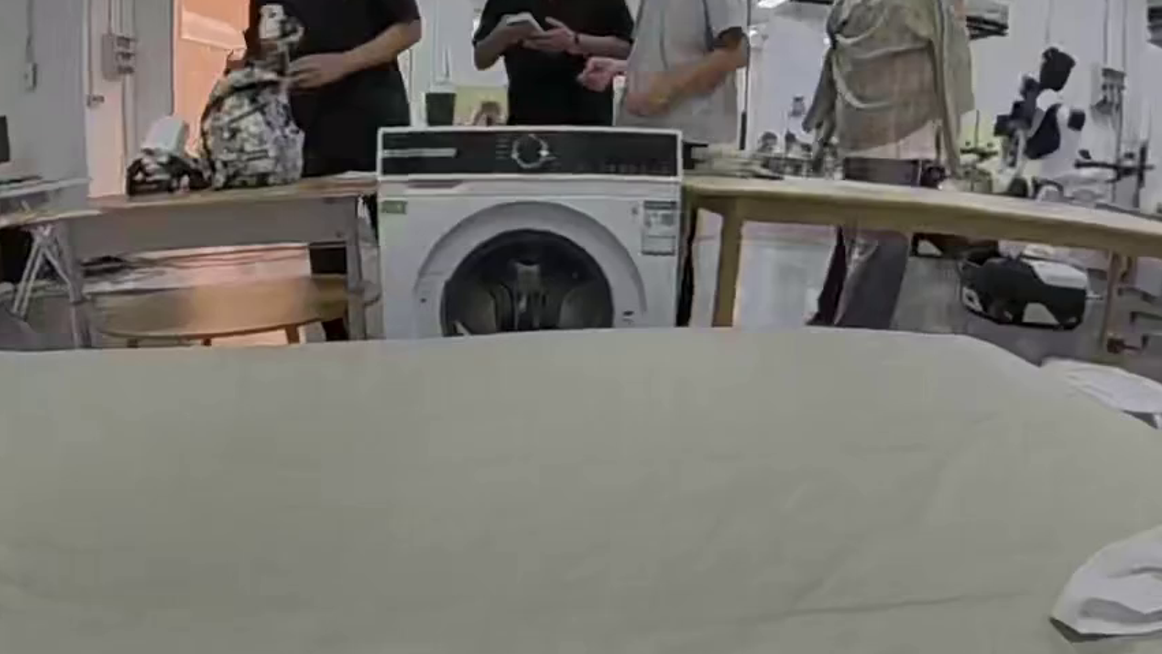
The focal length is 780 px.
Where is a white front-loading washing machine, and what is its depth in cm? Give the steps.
Location: (550, 227)
Opposite edges: (378, 232), (680, 228)
Apparent size = √((680 − 378)² + (232 − 228)²) = 302 px
Real size ≈ 58.4 cm
Depth = focal length × real size / apparent size = 780 × 58.4 / 302 = 150.8 cm
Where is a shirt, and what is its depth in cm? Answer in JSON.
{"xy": [687, 2], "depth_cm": 193.0}
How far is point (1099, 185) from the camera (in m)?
3.535
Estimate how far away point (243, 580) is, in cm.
43.7
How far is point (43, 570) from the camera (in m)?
0.424
